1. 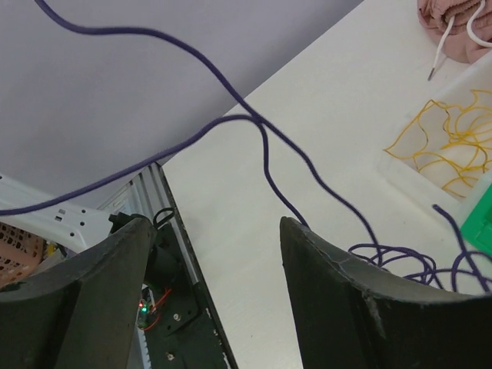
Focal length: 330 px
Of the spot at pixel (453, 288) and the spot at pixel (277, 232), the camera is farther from the spot at pixel (277, 232).
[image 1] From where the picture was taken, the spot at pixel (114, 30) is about 58.5 cm away.
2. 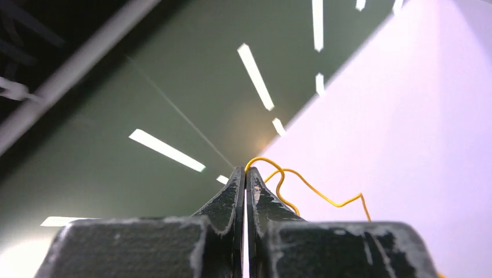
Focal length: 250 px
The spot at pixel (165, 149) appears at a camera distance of 113.9 cm.
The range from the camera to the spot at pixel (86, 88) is 123.4 cm.
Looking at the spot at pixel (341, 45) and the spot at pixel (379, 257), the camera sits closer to the spot at pixel (379, 257).
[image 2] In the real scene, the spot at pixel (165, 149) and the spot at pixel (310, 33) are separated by 85.5 cm, point to point.
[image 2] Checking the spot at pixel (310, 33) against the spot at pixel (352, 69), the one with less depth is the spot at pixel (352, 69).
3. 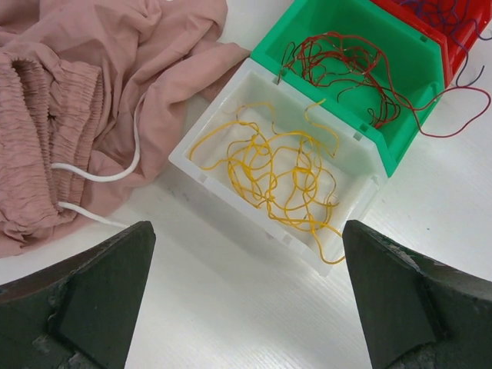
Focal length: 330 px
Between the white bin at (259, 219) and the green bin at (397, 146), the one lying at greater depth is the green bin.
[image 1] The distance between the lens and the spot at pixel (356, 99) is 56.3 cm.
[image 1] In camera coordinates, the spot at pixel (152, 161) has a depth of 75.3 cm.
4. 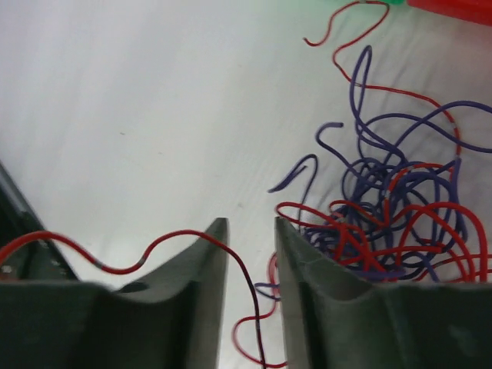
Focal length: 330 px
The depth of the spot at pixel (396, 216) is 14.6 cm.
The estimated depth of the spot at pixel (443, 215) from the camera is 14.2 cm.
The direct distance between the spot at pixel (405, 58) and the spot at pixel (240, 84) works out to 9.9 cm.
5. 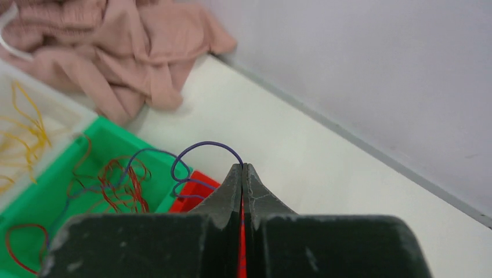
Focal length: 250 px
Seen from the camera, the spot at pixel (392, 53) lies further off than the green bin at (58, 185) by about 8.7 cm.
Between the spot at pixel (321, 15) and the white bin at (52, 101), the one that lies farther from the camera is the spot at pixel (321, 15).
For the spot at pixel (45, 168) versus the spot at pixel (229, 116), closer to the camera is the spot at pixel (45, 168).
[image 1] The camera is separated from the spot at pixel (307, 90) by 63.7 cm.
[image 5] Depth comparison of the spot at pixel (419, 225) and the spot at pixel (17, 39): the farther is the spot at pixel (419, 225).
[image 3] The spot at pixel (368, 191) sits 32.3 cm from the camera.
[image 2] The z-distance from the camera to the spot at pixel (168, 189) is 117.5 cm.
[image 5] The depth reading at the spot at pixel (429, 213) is 42.5 cm.
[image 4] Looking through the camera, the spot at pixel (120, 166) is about 27.9 cm away.
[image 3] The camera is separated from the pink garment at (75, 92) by 31.8 cm.
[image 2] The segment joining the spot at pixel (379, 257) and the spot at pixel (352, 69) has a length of 77.0 cm.
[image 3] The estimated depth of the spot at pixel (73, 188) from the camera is 32.8 cm.
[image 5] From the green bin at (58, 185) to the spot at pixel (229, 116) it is 24.2 cm.
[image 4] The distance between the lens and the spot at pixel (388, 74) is 16.4 cm.
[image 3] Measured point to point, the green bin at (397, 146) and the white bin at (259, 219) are 16.8 cm apart.
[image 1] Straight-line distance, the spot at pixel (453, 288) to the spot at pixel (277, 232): 21.9 cm.
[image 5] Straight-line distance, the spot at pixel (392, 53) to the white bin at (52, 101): 42.0 cm.
